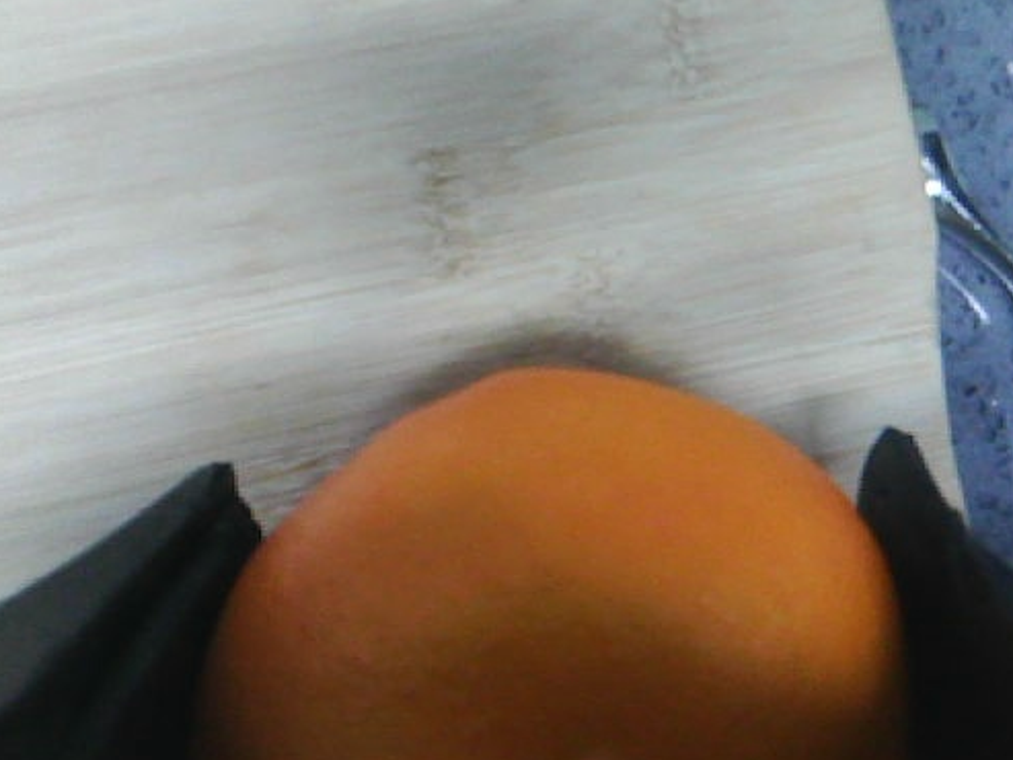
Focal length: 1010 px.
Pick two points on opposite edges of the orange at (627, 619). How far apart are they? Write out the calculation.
True size ≈ 6.4 cm
Edge pixels: (222, 619), (896, 619)
Apparent size = 896 − 222 = 674 px
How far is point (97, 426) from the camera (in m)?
0.138
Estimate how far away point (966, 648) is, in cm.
9.0
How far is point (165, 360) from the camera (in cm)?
14.0
